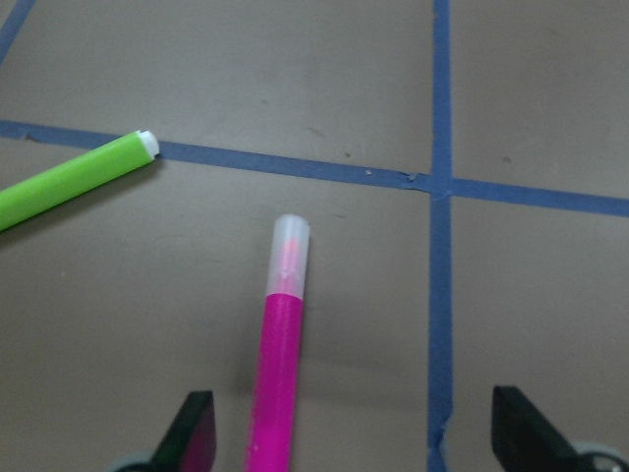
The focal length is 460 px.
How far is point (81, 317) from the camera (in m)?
0.189
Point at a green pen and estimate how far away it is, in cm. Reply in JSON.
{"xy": [132, 151], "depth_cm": 20.8}
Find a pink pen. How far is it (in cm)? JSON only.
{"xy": [278, 358], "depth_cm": 17.4}
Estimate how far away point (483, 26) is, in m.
0.267
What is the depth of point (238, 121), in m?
0.233
